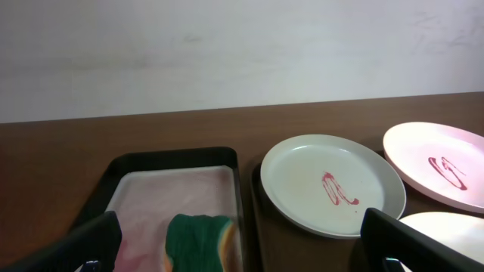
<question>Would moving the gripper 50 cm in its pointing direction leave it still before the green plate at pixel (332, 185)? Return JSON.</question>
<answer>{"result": false}</answer>
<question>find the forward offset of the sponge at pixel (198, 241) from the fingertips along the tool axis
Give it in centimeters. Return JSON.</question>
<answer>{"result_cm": 10.4}</answer>
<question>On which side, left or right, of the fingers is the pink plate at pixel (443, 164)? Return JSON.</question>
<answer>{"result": "right"}</answer>
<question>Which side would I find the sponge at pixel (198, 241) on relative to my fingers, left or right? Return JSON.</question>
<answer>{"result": "left"}</answer>
